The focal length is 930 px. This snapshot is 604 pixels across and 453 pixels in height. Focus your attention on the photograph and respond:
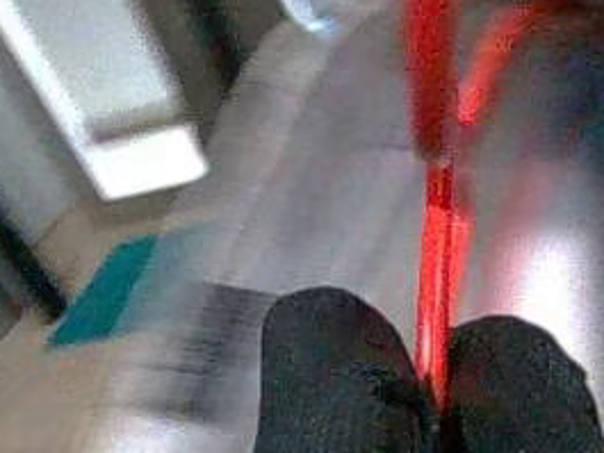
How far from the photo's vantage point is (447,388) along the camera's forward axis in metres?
0.081

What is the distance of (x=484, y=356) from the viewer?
0.083 meters

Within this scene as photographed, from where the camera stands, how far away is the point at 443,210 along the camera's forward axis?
0.099 m

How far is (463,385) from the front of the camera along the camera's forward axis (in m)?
0.080

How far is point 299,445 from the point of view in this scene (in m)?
0.069
